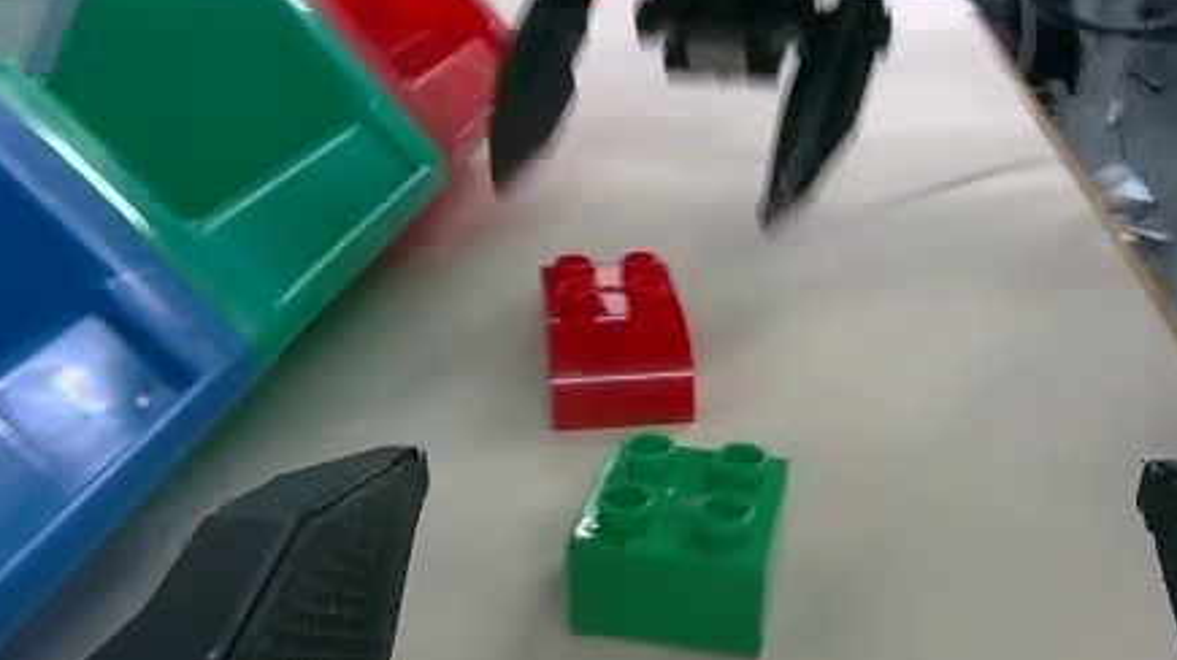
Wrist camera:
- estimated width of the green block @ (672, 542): 32 millimeters.
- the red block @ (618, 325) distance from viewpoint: 243 millimeters.
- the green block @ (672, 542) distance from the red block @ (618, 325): 85 millimeters.
